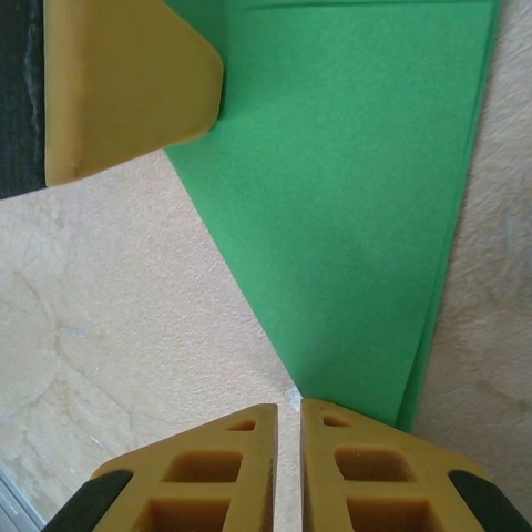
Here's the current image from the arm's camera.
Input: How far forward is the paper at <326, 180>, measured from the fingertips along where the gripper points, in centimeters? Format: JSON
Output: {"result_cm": 1.2}
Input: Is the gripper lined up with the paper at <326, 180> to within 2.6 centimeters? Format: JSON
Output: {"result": false}
